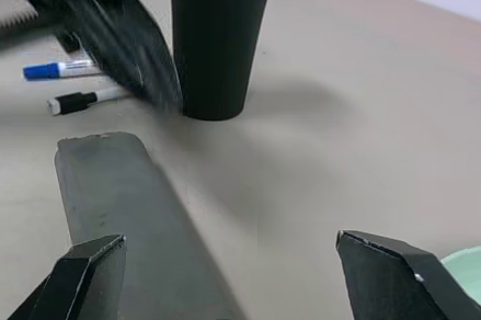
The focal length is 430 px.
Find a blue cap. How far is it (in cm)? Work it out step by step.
Pixel: (47, 71)
Endpoints: (23, 73), (58, 70)
Apparent size = √((58 - 23)² + (73 - 70)²) = 35 px
Physical size ≈ 3.0 cm
Depth = focal length × physical size / apparent size = 430 × 3.0 / 35 = 36.9 cm
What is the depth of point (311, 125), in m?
0.34
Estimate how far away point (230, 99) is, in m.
0.33
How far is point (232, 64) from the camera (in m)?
0.30
